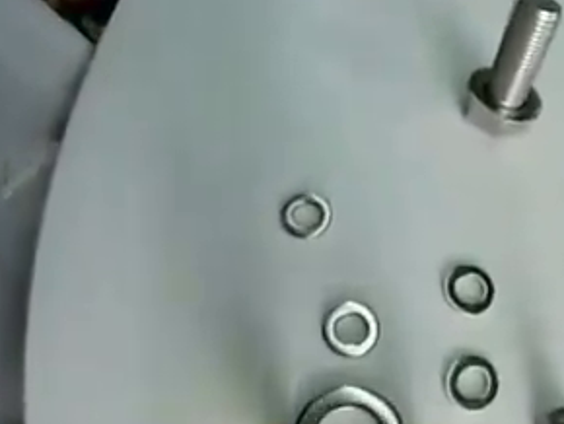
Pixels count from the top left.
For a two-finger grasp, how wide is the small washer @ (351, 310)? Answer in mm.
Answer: 18mm
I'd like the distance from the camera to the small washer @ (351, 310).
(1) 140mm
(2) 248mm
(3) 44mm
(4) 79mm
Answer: (1)
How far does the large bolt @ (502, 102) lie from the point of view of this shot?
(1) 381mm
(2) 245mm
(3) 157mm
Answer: (3)
